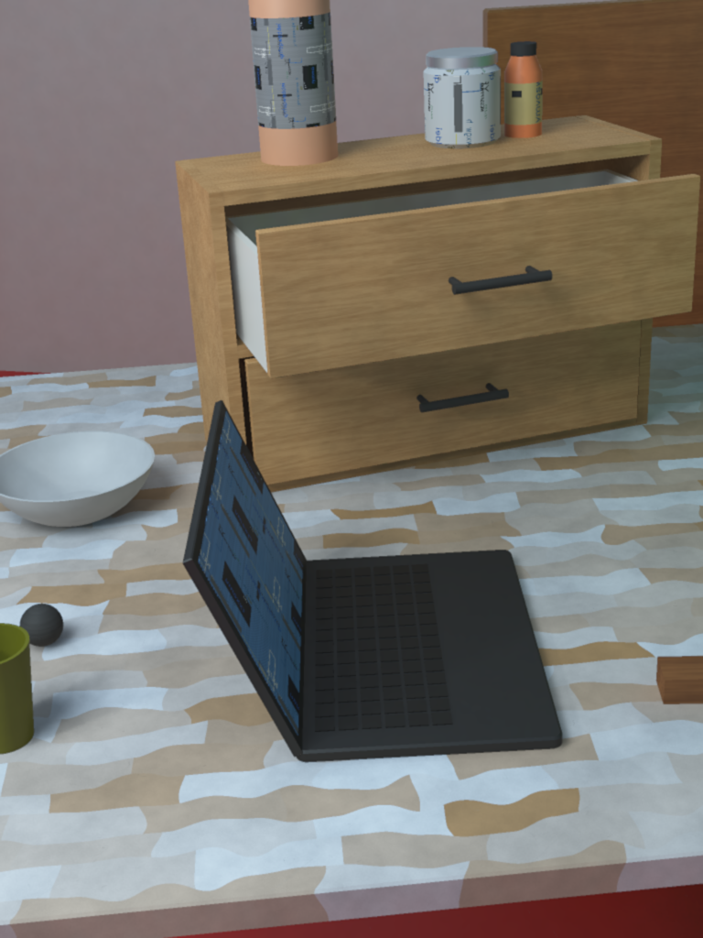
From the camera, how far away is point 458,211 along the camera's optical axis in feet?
4.139

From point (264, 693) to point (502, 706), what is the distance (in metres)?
0.203

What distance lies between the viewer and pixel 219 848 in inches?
36.19

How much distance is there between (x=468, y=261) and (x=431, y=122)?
0.797 ft

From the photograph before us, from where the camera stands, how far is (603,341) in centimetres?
149.8

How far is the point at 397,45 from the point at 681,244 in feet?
8.511

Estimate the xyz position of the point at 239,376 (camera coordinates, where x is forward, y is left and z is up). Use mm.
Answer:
(1385, 123, 101)

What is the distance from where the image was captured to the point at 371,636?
1143 millimetres

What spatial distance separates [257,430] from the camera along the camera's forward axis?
4.607 ft

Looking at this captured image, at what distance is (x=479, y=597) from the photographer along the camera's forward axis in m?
1.196

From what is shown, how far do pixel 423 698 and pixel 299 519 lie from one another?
1.241 ft

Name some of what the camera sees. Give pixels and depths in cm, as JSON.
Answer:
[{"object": "ball", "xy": [42, 624], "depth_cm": 115.7}, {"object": "laptop", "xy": [364, 630], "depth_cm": 115.2}]

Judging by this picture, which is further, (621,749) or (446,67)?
(446,67)

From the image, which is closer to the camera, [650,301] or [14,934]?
[14,934]

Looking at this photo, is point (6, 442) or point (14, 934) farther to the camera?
point (6, 442)

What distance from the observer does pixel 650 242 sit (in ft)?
4.406

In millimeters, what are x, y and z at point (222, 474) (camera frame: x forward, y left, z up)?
(1097, 112, -5)

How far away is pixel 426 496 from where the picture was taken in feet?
4.675
